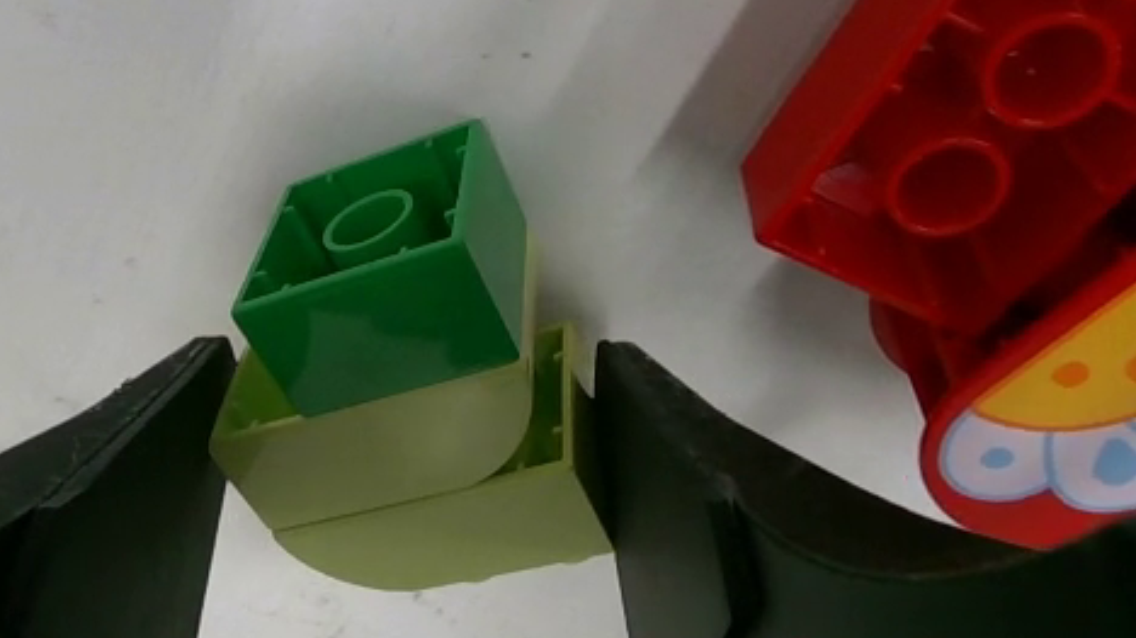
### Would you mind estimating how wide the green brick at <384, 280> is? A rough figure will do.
4 centimetres

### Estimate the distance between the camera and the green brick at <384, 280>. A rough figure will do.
11 centimetres

